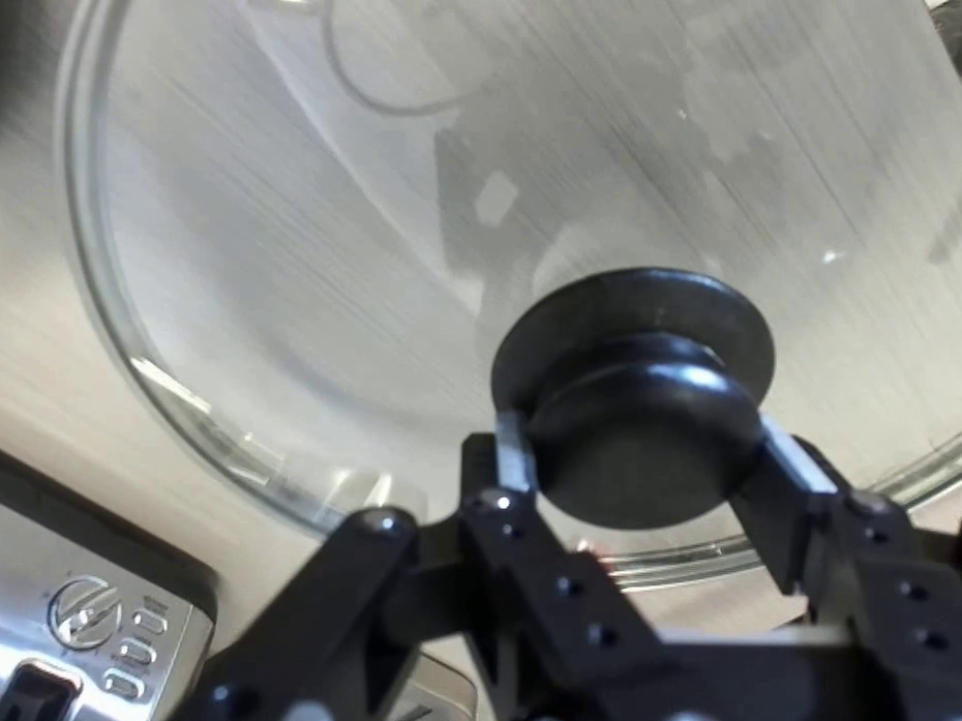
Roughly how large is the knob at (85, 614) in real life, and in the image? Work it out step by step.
Real span ≈ 3.8 cm
Edges: (85, 577), (85, 649)
Apparent span = 649 - 577 = 72 px
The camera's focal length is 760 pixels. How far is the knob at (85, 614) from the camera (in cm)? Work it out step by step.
Distance = focal length * real span / apparent span = 760 * 3.8 / 72 = 40.1 cm
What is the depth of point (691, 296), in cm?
15.5
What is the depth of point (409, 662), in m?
0.119
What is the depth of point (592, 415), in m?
0.148
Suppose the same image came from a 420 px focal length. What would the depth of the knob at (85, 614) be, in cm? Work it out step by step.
Distance = focal length * real span / apparent span = 420 * 3.8 / 72 = 22.2 cm
